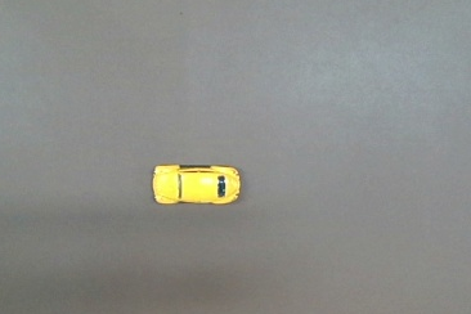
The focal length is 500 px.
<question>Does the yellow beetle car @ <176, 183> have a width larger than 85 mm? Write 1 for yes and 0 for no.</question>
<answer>0</answer>
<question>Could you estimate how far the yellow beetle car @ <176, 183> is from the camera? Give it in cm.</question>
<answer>Around 58.1 cm</answer>
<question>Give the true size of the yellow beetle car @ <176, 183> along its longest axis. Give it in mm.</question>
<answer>Around 103 mm</answer>
